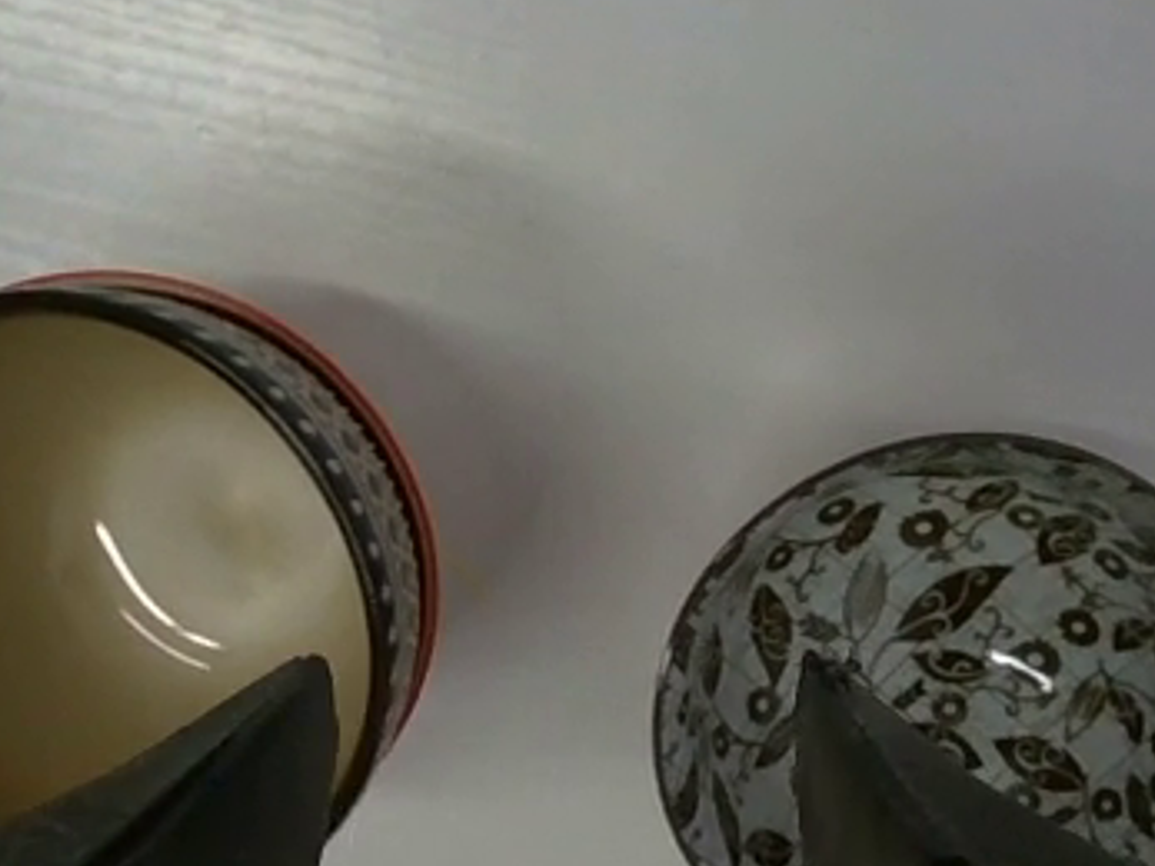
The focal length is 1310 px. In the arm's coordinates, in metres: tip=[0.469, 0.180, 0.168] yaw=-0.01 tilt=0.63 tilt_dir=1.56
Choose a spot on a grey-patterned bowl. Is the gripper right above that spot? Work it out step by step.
Grey-patterned bowl: at (1020, 591)
Spot straight below the gripper: (590, 452)
Gap right in the picture ≈ 0.096 m
Gap up in the picture ≈ -0.029 m
Picture right, in the arm's axes = (cos(yaw), sin(yaw)) = (cos(-0.01), sin(-0.01)) = (1.000, -0.010)
Picture up, in the arm's axes = (-sin(yaw), cos(yaw)) = (0.010, 1.000)
Move = gap right × picture right + gap up × picture up = 0.096 × (1.000, -0.010) + (-0.029) × (0.010, 1.000) = (0.096, -0.030) m
New position = tip + move = (0.469, 0.180) + (0.096, -0.030) = (0.565, 0.150) m
Length of the move = √(0.096² + (-0.030)²) = 0.101 m
Lined up (within 0.02 m)? 0.101 ≥ 0.02, so no
